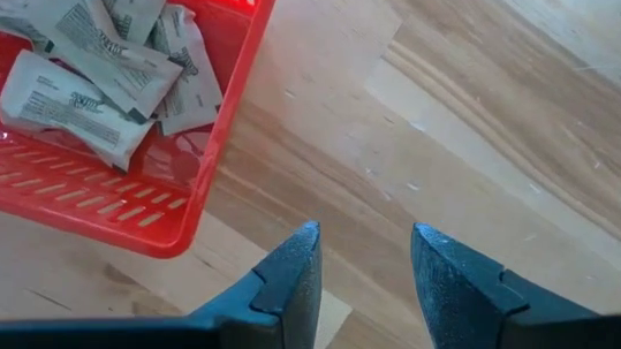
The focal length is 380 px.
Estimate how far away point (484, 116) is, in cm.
18.3
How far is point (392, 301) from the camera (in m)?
0.181
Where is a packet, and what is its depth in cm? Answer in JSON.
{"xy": [48, 98], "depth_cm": 15.9}
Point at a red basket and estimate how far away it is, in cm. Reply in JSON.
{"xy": [36, 176], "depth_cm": 13.6}
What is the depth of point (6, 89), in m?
0.159
